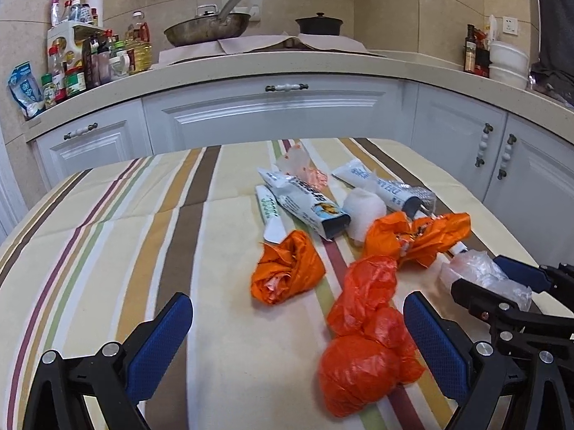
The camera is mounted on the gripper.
What's the orange plastic bag seen at x=292, y=267's width?
Answer: 4.9 centimetres
